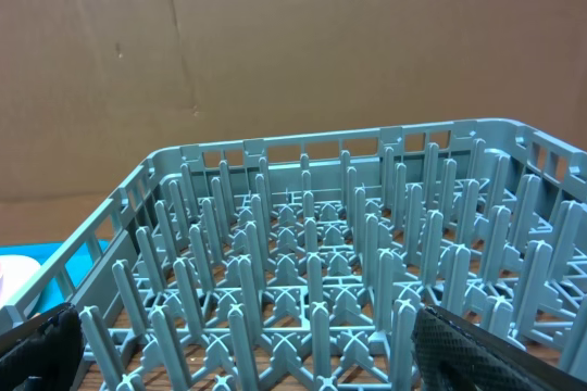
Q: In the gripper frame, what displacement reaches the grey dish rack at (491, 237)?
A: right: 0.219 m, then down: 0.096 m, then forward: 0.201 m
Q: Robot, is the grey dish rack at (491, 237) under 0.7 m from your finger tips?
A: yes
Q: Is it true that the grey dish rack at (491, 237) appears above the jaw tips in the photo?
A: yes
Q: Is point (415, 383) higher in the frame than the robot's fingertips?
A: no
